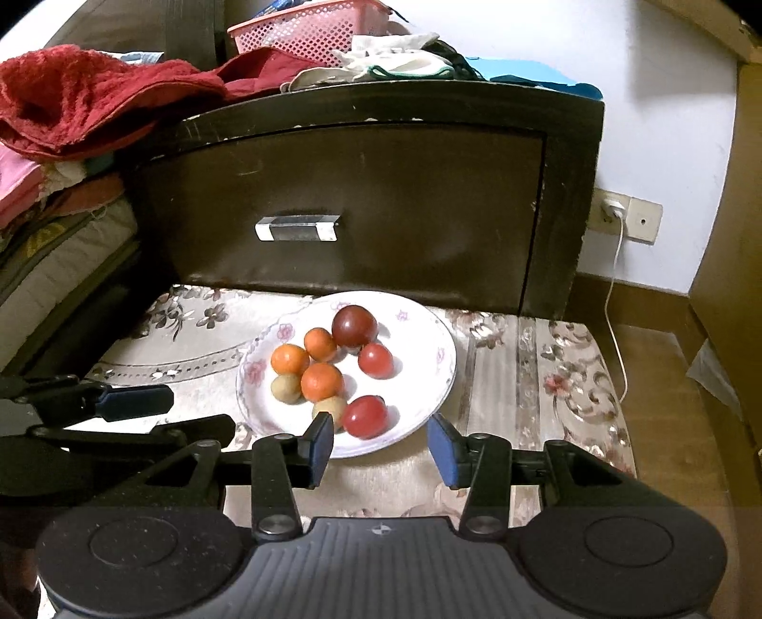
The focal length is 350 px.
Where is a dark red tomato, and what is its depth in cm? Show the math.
Position in the image: (366, 415)
Edge pixels: (344, 426), (386, 408)
Apparent size = √((386 - 344)² + (426 - 408)²) = 46 px
Actual size ≈ 3.3 cm
Depth = focal length · actual size / apparent size = 350 · 3.3 / 46 = 25.1 cm
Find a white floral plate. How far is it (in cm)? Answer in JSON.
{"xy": [419, 340], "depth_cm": 31.2}
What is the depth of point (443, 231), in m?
0.309
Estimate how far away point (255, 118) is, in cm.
26.8
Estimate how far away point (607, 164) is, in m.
0.519
